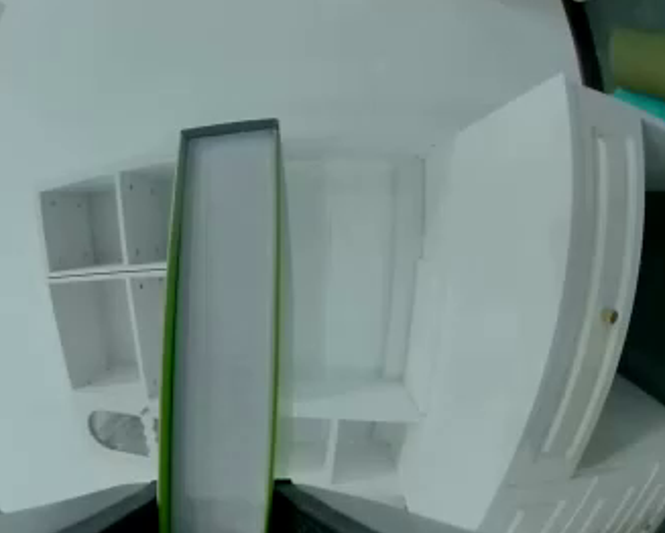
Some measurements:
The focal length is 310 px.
Q: If you measured straight from the surface at (x=358, y=454) to the surface at (x=39, y=80) with a ruler, what would you get?
A. 184.7 centimetres
B. 1053.2 centimetres
C. 589.5 centimetres
D. 330.0 centimetres
A: A
Q: Camera distance of the surface at (x=86, y=72)?
A. 20.6 centimetres
B. 40.4 centimetres
C. 155.1 centimetres
D. 79.2 centimetres
A: D
Q: In this picture, how far from the camera is the surface at (x=55, y=198)?
A. 48.7 centimetres
B. 69.5 centimetres
A: B
